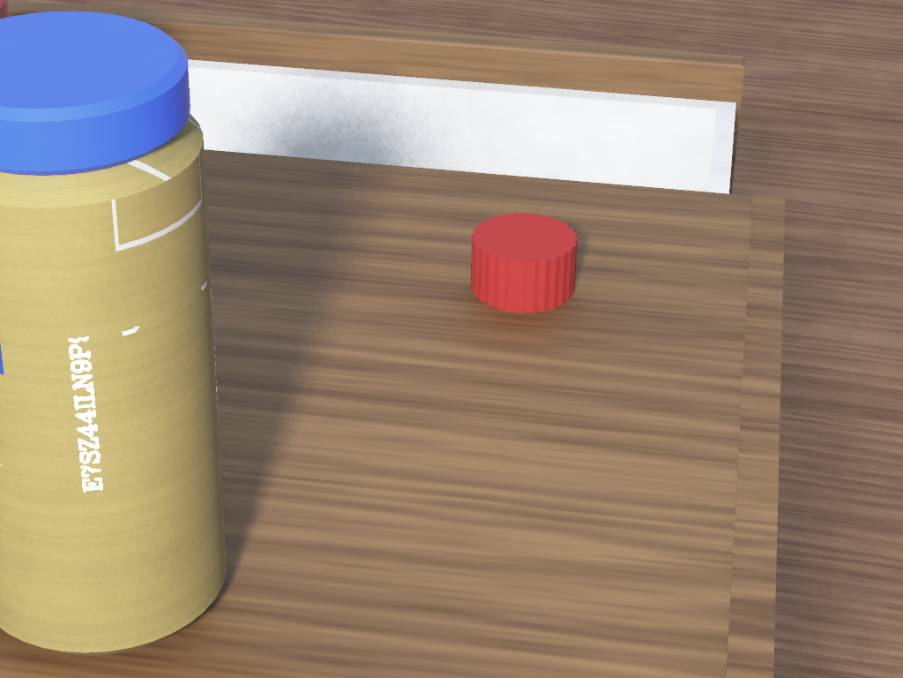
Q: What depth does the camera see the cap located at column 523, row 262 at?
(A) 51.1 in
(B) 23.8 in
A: B
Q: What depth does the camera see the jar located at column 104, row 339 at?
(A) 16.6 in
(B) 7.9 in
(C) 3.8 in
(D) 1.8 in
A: A
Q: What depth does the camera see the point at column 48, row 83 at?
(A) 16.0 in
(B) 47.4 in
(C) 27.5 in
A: A
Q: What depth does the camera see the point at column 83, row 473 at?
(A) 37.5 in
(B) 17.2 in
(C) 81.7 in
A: B
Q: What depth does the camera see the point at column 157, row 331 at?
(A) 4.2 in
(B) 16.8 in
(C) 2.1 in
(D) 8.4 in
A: B
